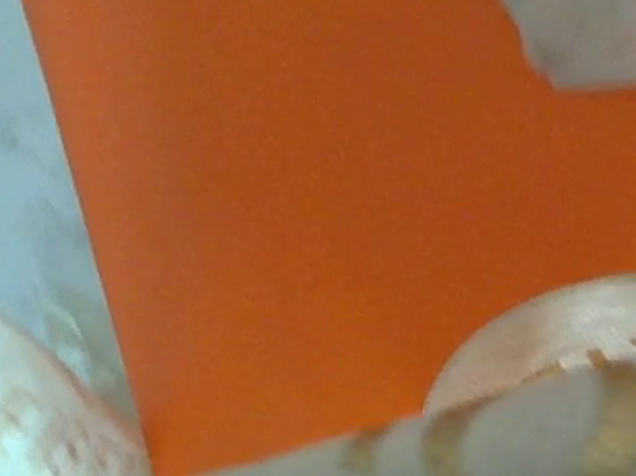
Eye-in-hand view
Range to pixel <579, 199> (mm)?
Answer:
about 113 millimetres
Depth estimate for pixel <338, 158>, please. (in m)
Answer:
about 0.145 metres
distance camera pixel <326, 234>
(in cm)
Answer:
about 14.9 centimetres
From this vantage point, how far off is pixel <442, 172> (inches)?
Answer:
about 5.1 inches
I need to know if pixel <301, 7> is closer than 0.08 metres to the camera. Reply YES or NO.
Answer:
NO
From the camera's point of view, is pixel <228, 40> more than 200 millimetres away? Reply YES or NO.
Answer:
NO
